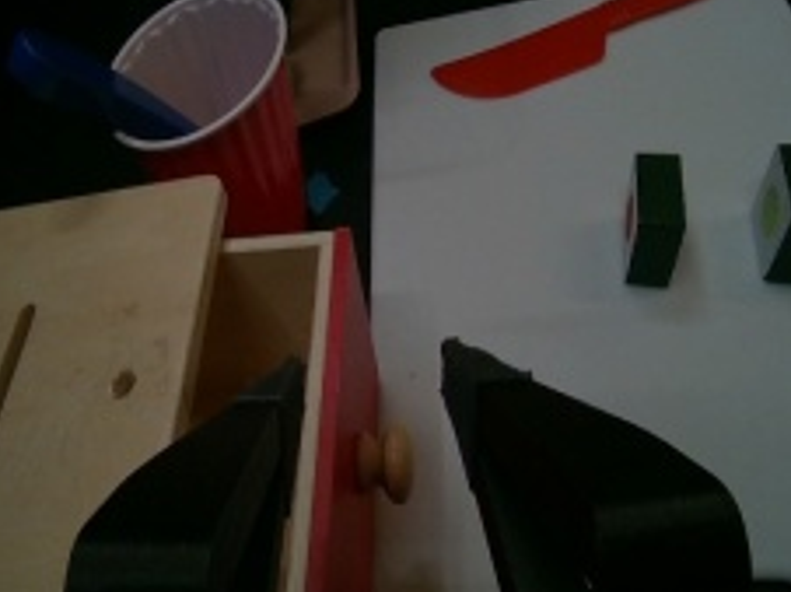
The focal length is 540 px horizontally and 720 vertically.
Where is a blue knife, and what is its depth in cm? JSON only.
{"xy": [57, 71], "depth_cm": 20.5}
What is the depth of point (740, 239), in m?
0.26
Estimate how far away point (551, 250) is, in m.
0.28
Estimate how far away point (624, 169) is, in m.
0.29
